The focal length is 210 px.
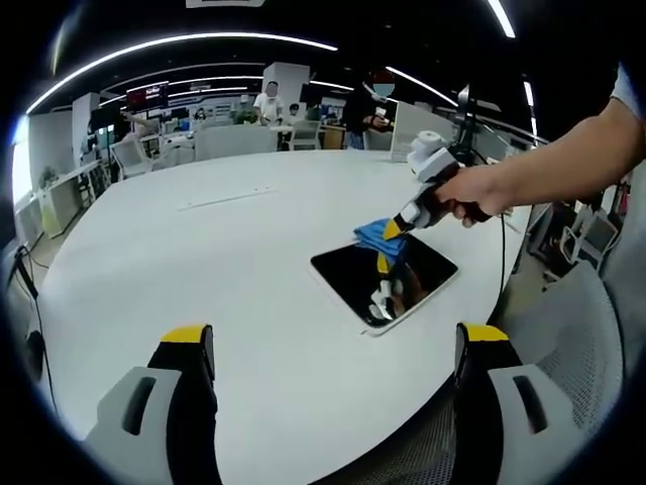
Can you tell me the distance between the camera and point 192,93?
3.506 metres

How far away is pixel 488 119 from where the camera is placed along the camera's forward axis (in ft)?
12.056

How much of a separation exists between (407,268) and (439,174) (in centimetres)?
16.7

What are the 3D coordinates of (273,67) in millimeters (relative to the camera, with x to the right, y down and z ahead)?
(-1254, -3764, 3356)

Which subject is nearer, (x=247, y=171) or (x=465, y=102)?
(x=247, y=171)

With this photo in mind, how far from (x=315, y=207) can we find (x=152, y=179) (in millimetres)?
1076

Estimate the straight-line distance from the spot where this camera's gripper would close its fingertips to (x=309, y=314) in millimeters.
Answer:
153

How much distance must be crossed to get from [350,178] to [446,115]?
17.461ft

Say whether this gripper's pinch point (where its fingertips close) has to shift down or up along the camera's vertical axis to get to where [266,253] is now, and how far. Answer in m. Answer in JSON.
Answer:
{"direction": "up", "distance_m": 0.030}

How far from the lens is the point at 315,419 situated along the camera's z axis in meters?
0.152

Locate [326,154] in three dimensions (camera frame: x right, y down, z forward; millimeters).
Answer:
(-29, -562, 1298)

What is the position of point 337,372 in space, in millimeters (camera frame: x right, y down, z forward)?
(7, 141, 201)

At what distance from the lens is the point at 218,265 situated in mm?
339

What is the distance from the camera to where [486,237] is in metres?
0.483

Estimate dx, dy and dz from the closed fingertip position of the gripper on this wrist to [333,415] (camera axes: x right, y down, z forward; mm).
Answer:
(5, 118, 33)

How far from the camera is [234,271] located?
32.9cm

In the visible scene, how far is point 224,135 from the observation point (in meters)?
1.091

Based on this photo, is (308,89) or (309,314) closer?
(309,314)

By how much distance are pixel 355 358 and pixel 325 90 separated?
5488mm

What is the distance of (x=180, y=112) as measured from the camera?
3574mm

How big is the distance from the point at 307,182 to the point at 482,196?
0.610 m

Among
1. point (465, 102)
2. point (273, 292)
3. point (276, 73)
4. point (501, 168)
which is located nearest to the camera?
point (501, 168)

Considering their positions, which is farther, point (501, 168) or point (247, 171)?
point (247, 171)

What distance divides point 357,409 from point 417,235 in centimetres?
38.5

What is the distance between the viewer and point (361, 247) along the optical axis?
0.403 m

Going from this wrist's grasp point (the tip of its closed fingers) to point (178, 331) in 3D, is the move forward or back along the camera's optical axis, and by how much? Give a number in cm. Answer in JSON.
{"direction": "back", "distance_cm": 4.3}

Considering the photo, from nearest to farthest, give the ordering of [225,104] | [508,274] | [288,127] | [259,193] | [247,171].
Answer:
[508,274], [259,193], [247,171], [288,127], [225,104]
